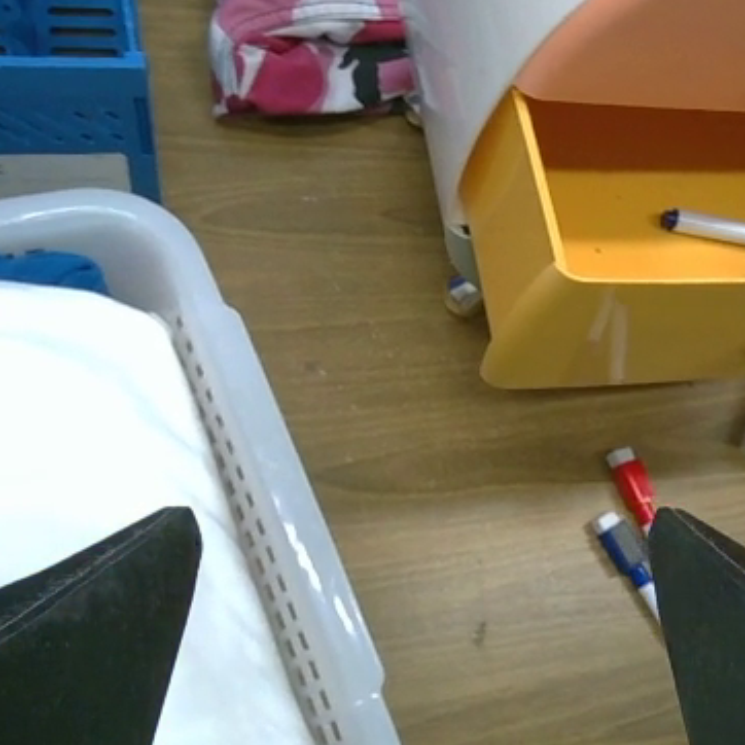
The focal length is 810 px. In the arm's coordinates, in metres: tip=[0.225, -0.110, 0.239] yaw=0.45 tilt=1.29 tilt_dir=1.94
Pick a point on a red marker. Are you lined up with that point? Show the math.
Red marker: pixel (626, 470)
Going straight down, the gripper lands at: (333, 634)
Error right in the picture ≈ 0.157 m
Error up in the picture ≈ 0.104 m
Picture right, in the arm's axes = (cos(yaw), sin(yaw)) = (cos(0.45), sin(0.45)) = (0.900, 0.435)
Picture up, in the arm's axes = (-sin(yaw), cos(yaw)) = (-0.435, 0.900)
Move = error right × picture right + error up × picture up = 0.157 × (0.900, 0.435) + 0.104 × (-0.435, 0.900) = (0.096, 0.162) m
Goal = tip + move = (0.225, -0.110) + (0.096, 0.162) = (0.321, 0.052) m
Distance to move = √(0.096² + 0.162²) = 0.188 m
Lined up (within 0.02 m)? 0.188 ≥ 0.02, so no
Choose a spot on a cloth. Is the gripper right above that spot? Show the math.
Cloth: pixel (307, 29)
Going straight down, the gripper lands at: (333, 634)
Error right in the picture ≈ -0.026 m
Error up in the picture ≈ 0.334 m
Picture right, in the arm's axes = (cos(yaw), sin(yaw)) = (cos(0.45), sin(0.45)) = (0.900, 0.435)
Picture up, in the arm's axes = (-sin(yaw), cos(yaw)) = (-0.435, 0.900)
Move = error right × picture right + error up × picture up = -0.026 × (0.900, 0.435) + 0.334 × (-0.435, 0.900) = (-0.169, 0.289) m
Goal = tip + move = (0.225, -0.110) + (-0.169, 0.289) = (0.056, 0.179) m
Distance to move = √((-0.169)² + 0.289²) = 0.335 m
Lined up (within 0.02 m)? 0.335 ≥ 0.02, so no
